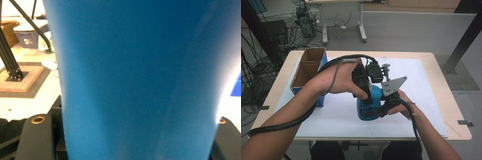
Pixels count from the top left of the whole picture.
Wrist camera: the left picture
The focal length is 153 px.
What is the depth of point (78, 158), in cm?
6.8
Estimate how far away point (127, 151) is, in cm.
5.9
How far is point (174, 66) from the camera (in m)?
0.045
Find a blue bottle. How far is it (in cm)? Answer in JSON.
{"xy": [138, 70], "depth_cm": 4.5}
